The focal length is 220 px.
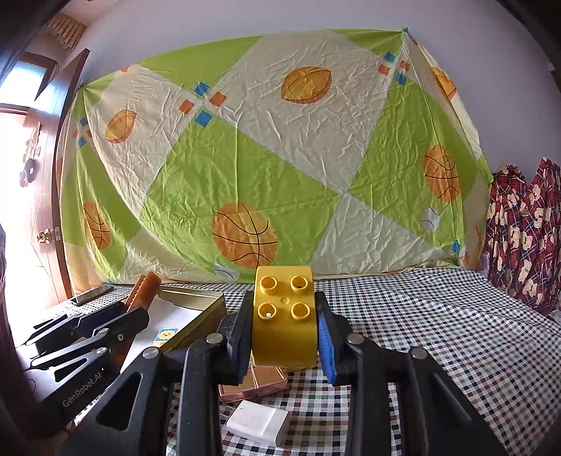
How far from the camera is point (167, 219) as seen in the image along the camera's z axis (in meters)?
0.50

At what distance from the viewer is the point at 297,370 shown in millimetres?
227

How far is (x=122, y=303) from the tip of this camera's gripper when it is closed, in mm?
149

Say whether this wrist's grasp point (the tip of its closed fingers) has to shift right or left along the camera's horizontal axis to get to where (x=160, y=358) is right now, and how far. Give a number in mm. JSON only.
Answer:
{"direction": "left", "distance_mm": 47}

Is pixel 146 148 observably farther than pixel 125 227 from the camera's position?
No

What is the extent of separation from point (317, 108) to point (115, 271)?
2.426 ft

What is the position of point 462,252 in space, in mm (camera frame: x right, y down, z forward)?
(510, 30, 456)

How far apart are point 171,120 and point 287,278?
1.872ft

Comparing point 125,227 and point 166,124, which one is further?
point 125,227

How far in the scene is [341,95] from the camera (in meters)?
0.44

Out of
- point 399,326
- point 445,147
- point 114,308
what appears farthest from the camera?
point 445,147

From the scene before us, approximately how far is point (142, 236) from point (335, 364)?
24.83 inches

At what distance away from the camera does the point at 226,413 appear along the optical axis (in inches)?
6.31

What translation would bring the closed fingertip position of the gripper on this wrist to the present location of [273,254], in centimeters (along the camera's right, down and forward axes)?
(-2.4, -0.6, 37.4)

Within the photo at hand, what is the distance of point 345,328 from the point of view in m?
0.09

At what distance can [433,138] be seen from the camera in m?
0.44

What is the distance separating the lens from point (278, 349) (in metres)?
0.09

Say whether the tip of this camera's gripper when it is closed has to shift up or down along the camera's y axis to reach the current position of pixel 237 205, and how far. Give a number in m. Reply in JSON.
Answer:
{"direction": "up", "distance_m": 0.119}

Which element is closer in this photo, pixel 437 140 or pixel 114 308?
pixel 114 308

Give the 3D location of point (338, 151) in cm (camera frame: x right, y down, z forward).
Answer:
(13.1, -21.0, 46.3)

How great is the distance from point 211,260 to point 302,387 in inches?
15.60

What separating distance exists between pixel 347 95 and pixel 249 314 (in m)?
0.56

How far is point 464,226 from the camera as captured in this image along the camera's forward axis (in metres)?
0.45

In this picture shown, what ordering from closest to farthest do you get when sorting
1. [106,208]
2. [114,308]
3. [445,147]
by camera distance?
[114,308] → [445,147] → [106,208]

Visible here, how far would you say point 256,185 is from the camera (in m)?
0.48

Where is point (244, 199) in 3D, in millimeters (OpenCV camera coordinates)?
(-89, -96, 485)

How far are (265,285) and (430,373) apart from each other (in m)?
0.09
